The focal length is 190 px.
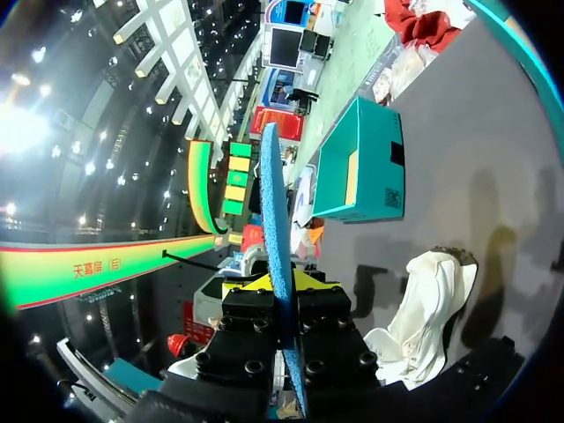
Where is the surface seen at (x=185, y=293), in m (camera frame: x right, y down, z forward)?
(-4.236, 3.885, 6.535)

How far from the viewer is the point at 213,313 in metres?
4.236

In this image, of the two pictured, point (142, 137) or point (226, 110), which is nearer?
point (142, 137)

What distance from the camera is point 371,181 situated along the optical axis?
37.5cm

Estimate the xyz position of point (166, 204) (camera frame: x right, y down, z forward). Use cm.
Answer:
(-488.3, 2.8, 670.0)

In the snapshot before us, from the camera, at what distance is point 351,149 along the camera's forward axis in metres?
0.697

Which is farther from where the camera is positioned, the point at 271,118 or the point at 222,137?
the point at 222,137

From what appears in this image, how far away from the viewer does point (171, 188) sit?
267.21 inches

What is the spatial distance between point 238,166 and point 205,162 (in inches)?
63.19

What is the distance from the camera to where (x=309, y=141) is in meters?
5.956

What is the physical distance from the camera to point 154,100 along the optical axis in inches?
177.57

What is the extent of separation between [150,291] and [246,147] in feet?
25.573

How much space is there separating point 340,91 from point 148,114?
5931mm

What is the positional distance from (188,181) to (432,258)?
859.2 cm

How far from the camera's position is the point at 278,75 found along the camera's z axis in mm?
7166

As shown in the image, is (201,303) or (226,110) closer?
(201,303)

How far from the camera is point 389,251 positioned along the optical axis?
1.335 ft

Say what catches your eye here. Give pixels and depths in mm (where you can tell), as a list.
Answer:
- shoe (432, 309)
- insole (274, 220): 87 mm
